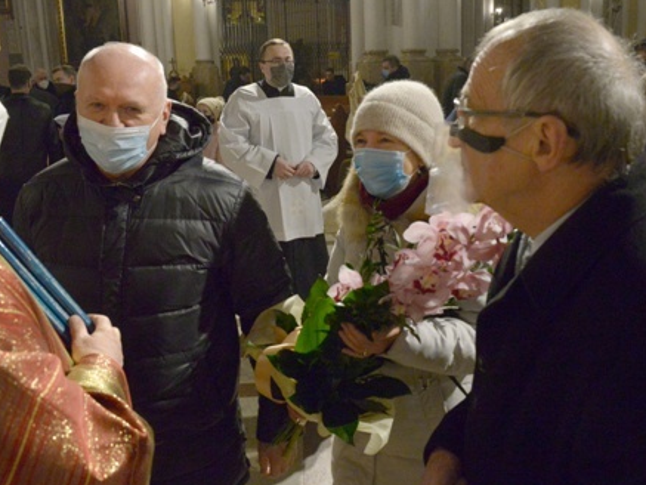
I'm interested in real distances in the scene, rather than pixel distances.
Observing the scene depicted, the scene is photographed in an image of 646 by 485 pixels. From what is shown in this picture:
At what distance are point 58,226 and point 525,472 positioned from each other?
1470 mm

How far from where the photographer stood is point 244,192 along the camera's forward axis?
6.74 ft

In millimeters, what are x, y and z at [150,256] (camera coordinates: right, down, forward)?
(-492, 39, 1919)

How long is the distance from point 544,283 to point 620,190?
19cm

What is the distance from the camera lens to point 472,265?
1599mm

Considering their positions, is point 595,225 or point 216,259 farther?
point 216,259

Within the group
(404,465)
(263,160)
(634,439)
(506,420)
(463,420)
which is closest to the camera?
(634,439)

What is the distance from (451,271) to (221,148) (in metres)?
3.32

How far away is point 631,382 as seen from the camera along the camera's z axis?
3.20 feet

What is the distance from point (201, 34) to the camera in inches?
553

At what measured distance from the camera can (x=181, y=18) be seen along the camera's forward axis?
14200mm

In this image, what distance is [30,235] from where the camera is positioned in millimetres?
2076

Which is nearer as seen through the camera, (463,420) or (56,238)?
(463,420)

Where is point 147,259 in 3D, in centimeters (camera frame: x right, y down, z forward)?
(-50, 5, 192)

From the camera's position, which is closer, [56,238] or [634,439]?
[634,439]

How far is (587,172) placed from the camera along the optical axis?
1.14 metres

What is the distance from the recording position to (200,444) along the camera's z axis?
2.02 meters

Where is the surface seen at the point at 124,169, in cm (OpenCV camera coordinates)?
(-58, -22, 198)

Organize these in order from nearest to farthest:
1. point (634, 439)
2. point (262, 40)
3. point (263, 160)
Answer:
1. point (634, 439)
2. point (263, 160)
3. point (262, 40)

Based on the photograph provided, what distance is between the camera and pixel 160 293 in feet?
6.32

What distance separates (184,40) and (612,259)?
14.3 m

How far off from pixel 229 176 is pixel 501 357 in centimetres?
115

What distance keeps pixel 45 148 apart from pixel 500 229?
5557mm
